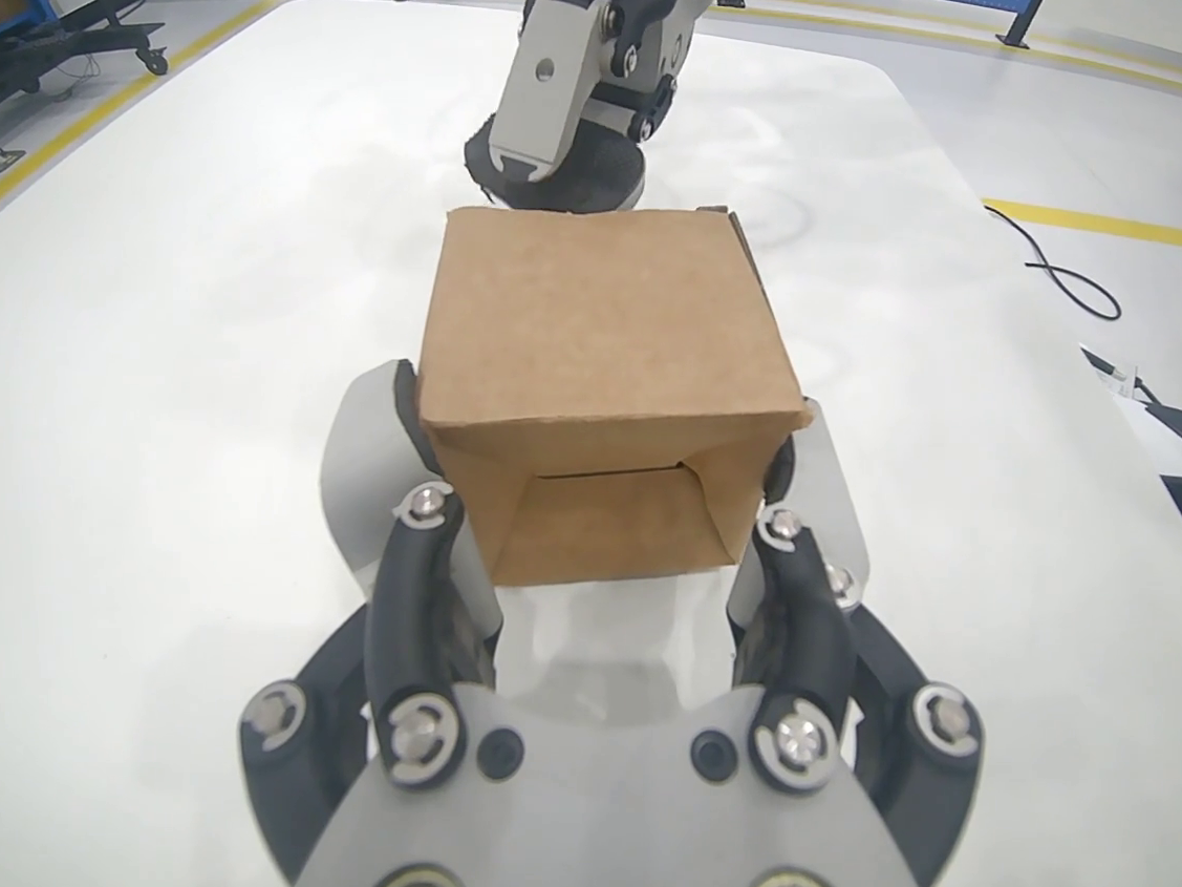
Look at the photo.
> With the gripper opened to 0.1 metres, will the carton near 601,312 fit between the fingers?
Yes
